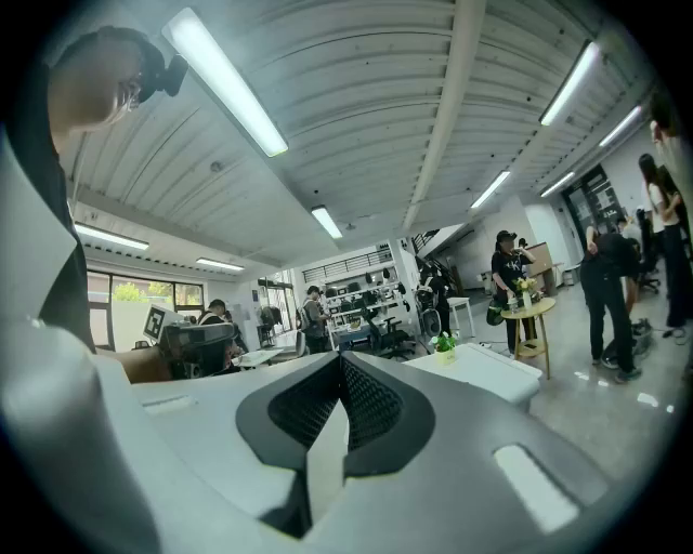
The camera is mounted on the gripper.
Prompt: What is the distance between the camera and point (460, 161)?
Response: 1962 mm

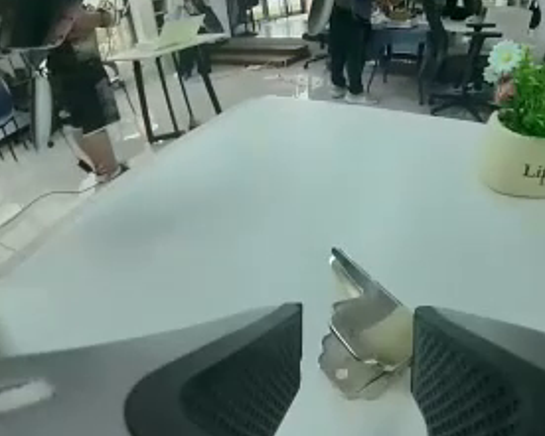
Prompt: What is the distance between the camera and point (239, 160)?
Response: 451 mm

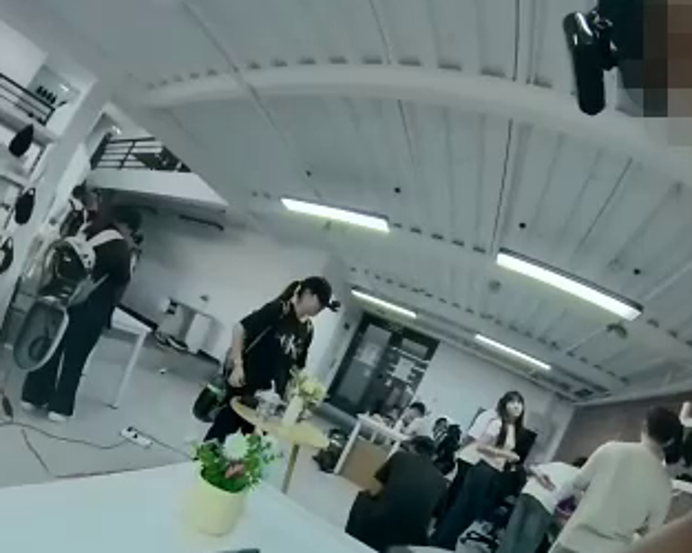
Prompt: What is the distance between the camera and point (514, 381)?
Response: 4304 mm

